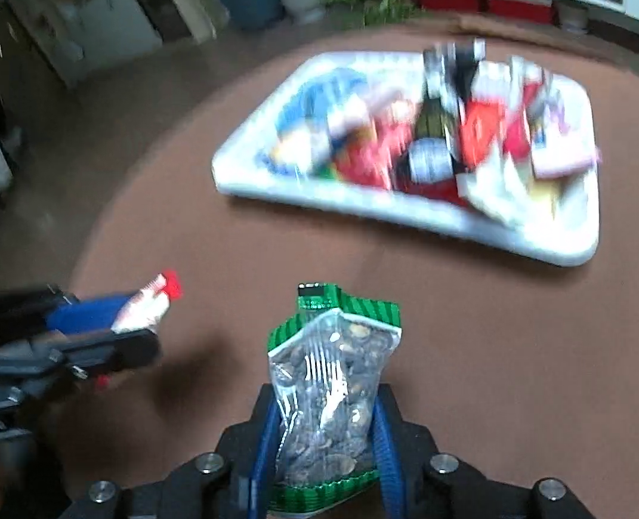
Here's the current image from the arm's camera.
Q: Calculate the distance from the green-edged packet seen at (x=326, y=395) to the spot at (x=414, y=189).
A. 0.09 meters
B. 0.14 meters
C. 0.20 meters
A: B.
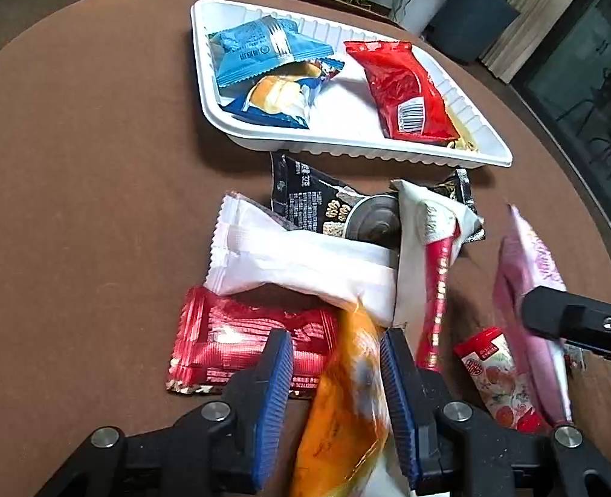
Q: Calculate the distance from the spot at (x=546, y=398) to the round brown counter seen at (x=45, y=233).
A. 0.39 meters
B. 0.16 meters
C. 0.10 meters
D. 0.24 meters
A: D.
